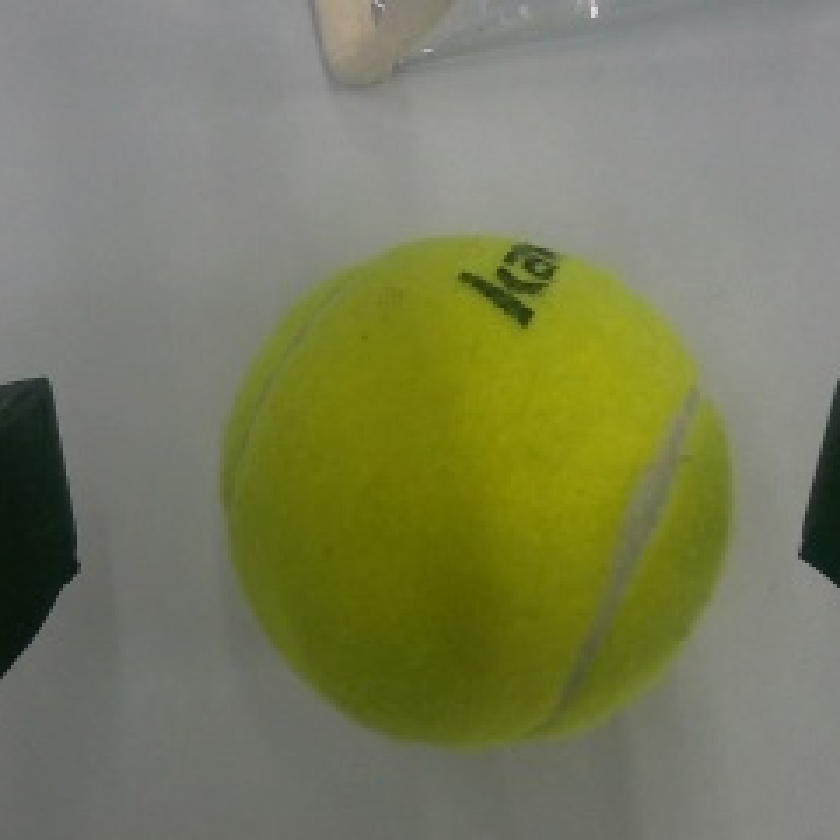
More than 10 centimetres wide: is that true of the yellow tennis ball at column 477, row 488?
No
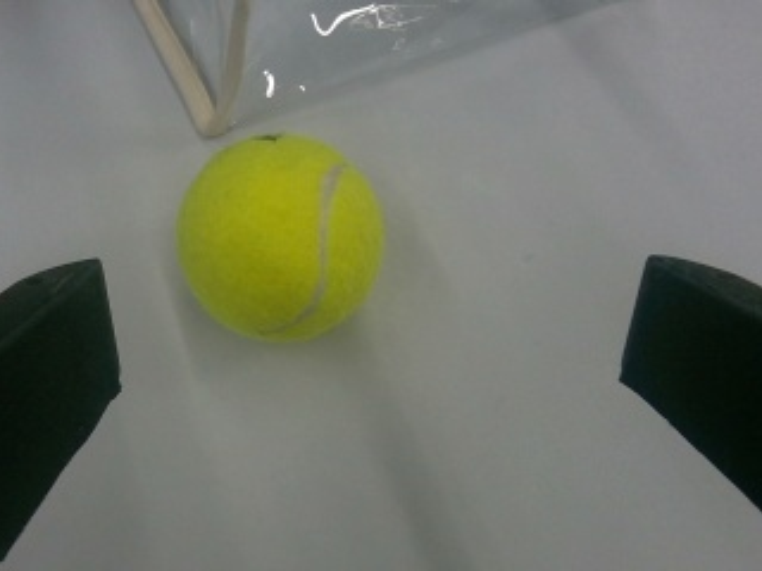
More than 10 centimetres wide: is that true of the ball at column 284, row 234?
No
